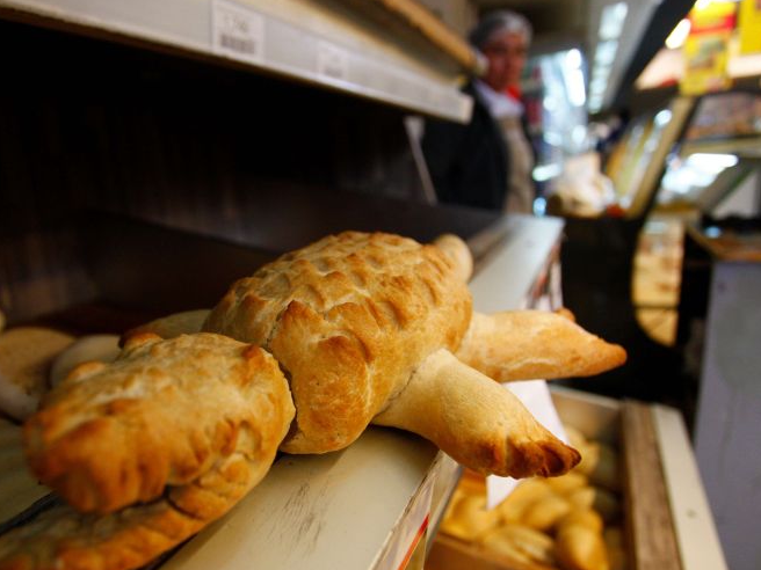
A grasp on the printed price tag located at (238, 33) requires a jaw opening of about 0.054m.
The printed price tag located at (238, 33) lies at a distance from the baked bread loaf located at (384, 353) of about 0.253m.
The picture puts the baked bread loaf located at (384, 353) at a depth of 0.304m.
